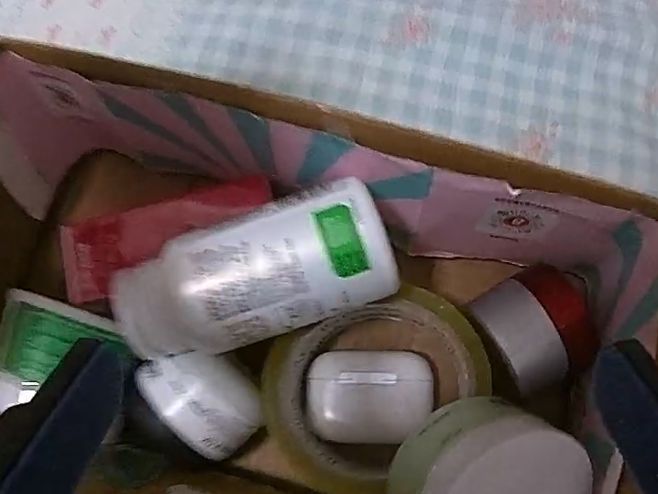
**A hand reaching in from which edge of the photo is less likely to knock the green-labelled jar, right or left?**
Right.

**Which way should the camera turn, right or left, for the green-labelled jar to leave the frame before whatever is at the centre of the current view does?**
Right.

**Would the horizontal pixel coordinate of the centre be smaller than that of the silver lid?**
Yes.

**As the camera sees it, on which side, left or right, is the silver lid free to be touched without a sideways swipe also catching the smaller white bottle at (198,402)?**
Right.

